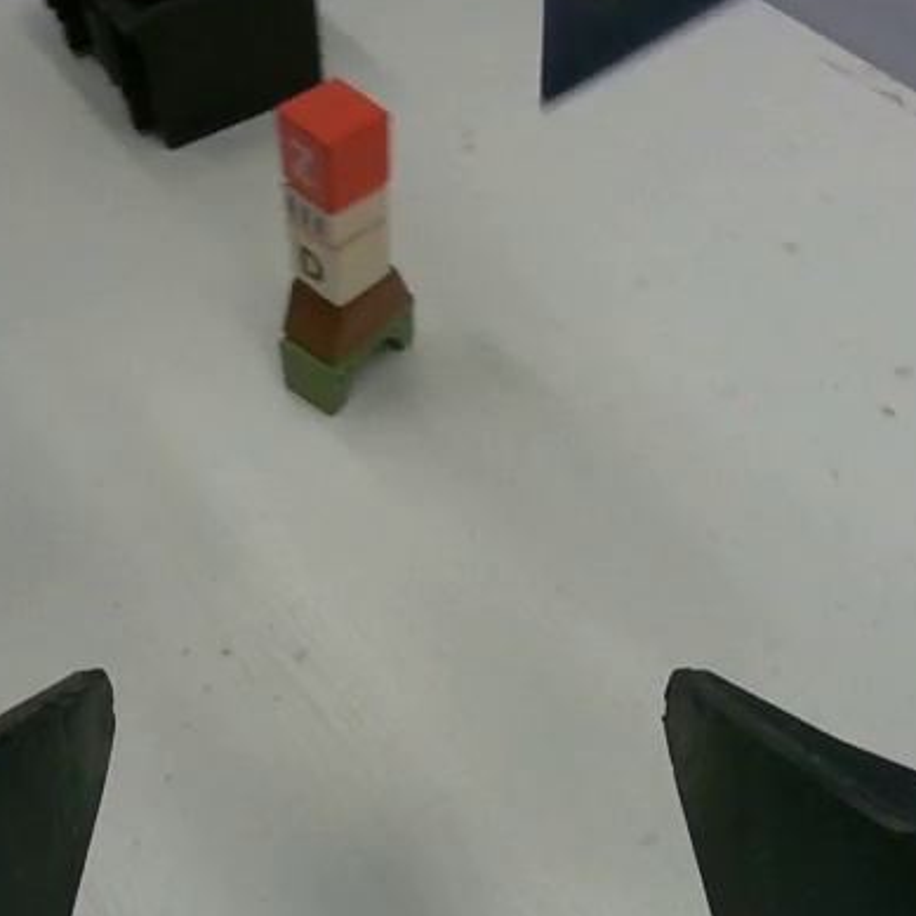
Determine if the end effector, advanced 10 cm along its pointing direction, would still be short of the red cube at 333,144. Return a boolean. True
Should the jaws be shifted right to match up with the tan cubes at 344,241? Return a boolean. False
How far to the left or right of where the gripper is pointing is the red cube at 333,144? Left 2.4 cm
